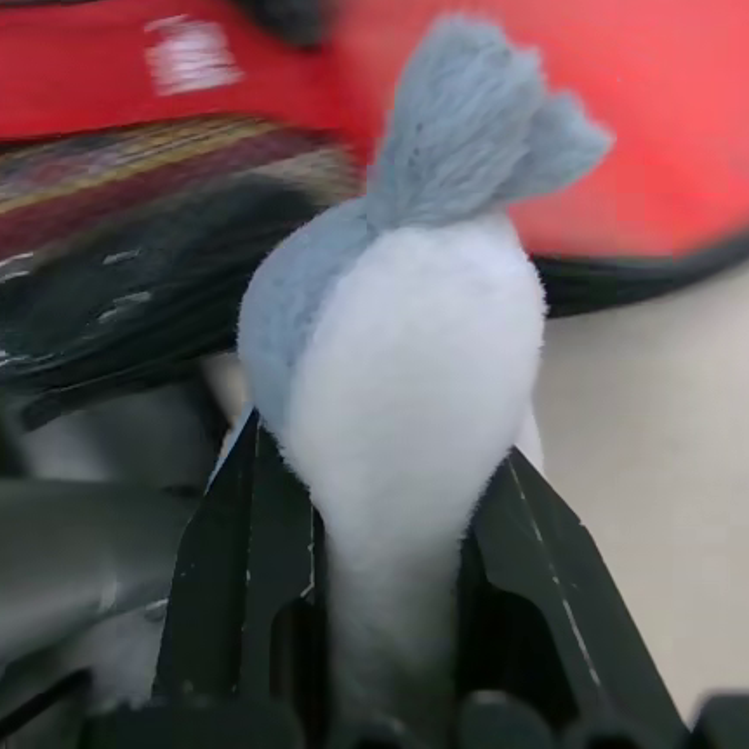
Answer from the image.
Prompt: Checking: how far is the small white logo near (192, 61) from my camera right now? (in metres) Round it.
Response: 0.19 m

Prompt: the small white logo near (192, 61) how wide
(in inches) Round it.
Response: 1 in

